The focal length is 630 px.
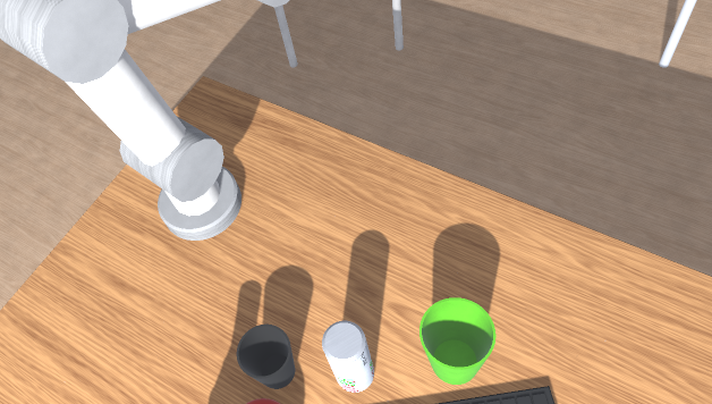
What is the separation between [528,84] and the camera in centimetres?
208.3

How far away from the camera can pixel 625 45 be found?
2124mm

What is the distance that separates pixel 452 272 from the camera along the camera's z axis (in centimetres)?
93.4

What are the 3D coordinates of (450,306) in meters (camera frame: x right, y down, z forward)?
(0.118, 0.132, 0.807)

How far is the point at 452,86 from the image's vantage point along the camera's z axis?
6.931 feet

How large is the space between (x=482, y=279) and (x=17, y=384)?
70.2cm

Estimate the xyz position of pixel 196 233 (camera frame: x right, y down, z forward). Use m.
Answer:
(-0.252, 0.049, 0.983)

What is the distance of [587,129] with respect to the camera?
6.450 feet

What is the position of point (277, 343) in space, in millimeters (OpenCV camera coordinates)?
(-108, 193, 862)

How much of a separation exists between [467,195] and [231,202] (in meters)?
0.372

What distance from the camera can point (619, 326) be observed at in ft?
2.856

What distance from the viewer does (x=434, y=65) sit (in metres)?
2.171

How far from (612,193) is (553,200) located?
162 mm

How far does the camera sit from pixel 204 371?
892 millimetres

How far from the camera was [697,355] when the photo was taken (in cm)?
84.1
